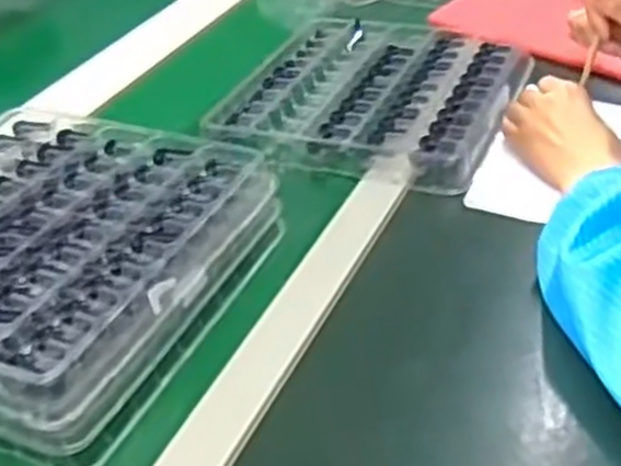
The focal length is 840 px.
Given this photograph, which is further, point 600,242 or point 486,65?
point 486,65

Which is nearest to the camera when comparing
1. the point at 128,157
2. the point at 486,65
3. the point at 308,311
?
the point at 308,311

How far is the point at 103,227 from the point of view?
597mm

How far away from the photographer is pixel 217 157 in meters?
0.656

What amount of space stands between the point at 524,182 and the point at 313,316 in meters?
0.212

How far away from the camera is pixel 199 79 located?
3.721 feet

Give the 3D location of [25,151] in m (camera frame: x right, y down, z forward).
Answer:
(-0.227, -0.067, 0.692)

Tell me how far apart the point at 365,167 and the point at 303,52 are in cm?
22.1

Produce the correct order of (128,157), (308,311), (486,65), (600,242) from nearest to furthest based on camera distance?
1. (600,242)
2. (308,311)
3. (128,157)
4. (486,65)

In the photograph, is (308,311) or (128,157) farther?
(128,157)

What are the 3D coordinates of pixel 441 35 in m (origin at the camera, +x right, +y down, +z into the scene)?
(0.138, -0.207, 0.858)

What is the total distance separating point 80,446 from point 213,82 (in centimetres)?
71.6

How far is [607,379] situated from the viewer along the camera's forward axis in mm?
480

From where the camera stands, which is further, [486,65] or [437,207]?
[486,65]

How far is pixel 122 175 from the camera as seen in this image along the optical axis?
0.647m

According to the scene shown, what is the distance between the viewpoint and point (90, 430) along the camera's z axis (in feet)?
1.688

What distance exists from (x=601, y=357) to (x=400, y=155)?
0.273 metres

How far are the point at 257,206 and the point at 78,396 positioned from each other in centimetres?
20.3

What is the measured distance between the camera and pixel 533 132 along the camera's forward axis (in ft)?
2.209

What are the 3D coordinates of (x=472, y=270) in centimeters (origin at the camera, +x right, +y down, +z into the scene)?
(11.8, 2.6, 60.3)

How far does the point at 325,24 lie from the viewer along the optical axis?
2.965ft

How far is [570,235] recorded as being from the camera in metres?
0.530

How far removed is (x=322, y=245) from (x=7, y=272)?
0.731ft
